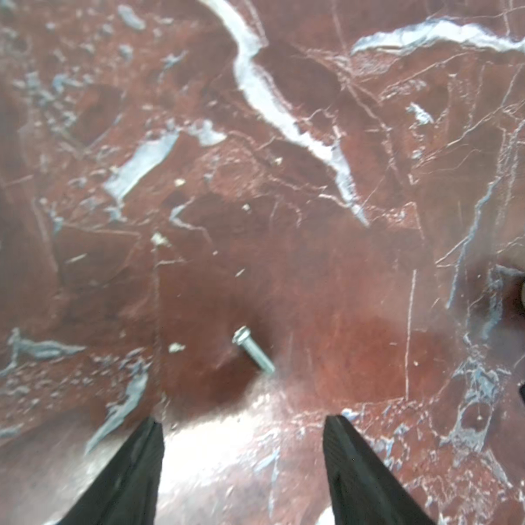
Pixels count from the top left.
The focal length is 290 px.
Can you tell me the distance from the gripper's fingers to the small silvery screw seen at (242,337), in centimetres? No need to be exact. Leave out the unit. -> 3
